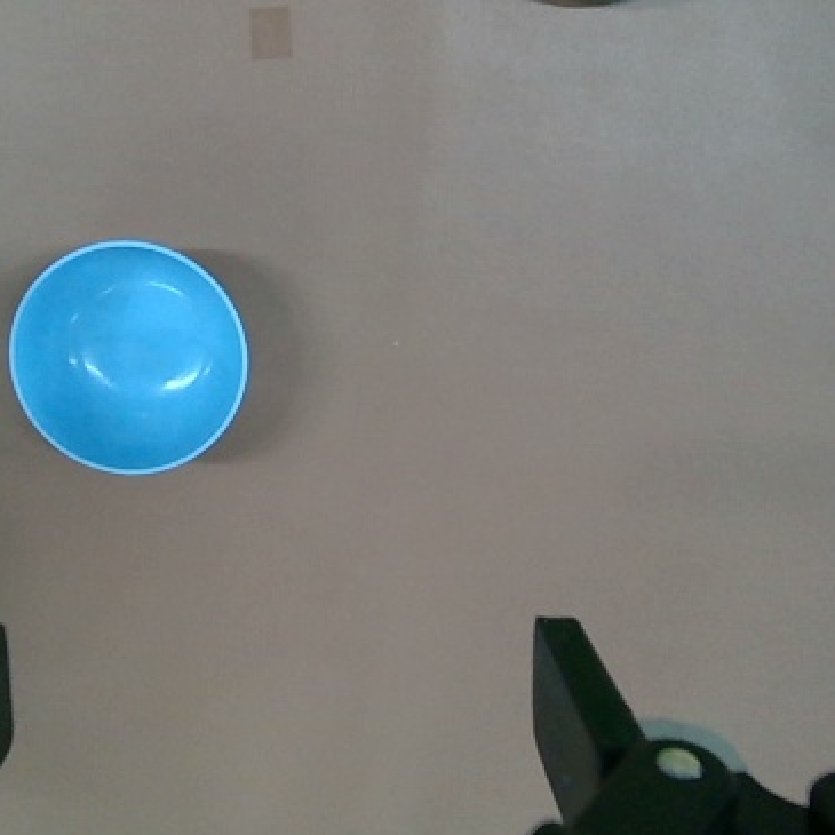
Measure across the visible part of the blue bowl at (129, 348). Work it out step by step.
True size ≈ 13.8 cm
Opposite edges: (43, 272), (214, 443)
Size in pixels = √((214 − 43)² + (443 − 272)²) = 242 px
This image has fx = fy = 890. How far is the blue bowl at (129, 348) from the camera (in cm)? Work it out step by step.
Depth = focal length × true size / size in pixels = 890 × 13.8 / 242 = 50.8 cm
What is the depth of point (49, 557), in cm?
57.8
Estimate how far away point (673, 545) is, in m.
0.573
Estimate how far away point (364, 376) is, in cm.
55.7
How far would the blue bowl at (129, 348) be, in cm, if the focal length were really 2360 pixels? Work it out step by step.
Depth = focal length × true size / size in pixels = 2360 × 13.8 / 242 = 134.6 cm
